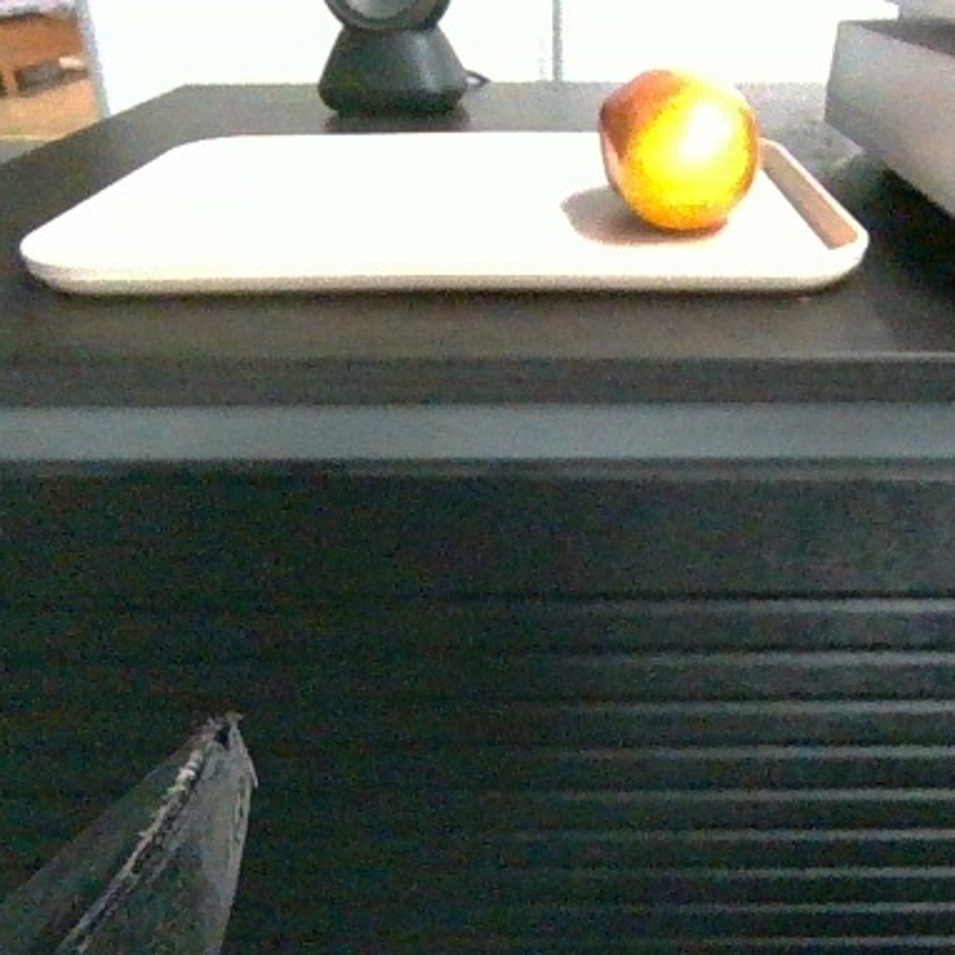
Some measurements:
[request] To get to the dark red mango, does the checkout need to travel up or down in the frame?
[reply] Up.
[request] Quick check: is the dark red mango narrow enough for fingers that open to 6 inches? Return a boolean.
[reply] True
